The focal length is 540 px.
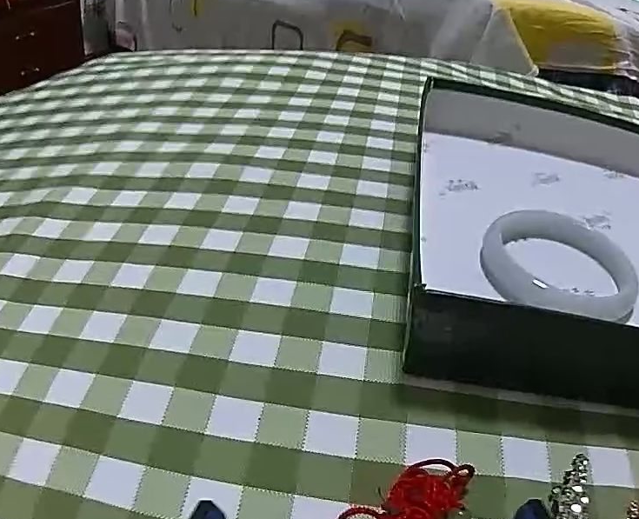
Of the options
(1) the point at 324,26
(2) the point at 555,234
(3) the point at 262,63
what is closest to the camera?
(2) the point at 555,234

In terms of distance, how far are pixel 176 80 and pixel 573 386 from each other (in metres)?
0.367

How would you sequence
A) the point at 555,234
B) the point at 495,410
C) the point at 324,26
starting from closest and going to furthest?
the point at 495,410 < the point at 555,234 < the point at 324,26

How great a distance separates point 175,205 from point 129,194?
0.100 ft

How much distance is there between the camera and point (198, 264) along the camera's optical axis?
0.690 ft

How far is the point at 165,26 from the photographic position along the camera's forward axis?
1.324 m

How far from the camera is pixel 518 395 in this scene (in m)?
0.161

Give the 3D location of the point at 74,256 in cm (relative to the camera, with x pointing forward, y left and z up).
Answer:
(21.7, 10.6, 0.5)

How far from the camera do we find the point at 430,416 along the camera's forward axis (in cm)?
15.3

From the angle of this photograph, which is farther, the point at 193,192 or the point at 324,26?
the point at 324,26

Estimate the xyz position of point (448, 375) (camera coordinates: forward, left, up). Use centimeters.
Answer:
(16.3, -4.1, -3.6)

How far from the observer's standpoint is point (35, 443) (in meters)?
0.141

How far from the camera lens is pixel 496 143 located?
31.8 centimetres

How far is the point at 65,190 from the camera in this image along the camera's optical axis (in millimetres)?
263

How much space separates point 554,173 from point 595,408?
0.176 metres

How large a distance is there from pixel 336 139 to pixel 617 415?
21.7 cm

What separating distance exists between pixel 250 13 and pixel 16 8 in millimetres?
1285

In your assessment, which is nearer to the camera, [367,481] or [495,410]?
[367,481]

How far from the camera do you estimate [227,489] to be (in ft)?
0.433

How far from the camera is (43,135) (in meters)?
0.334

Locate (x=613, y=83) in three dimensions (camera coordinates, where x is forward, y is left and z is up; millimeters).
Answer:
(629, -385, 261)

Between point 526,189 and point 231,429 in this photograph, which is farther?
point 526,189

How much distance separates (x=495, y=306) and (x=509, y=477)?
0.049 metres
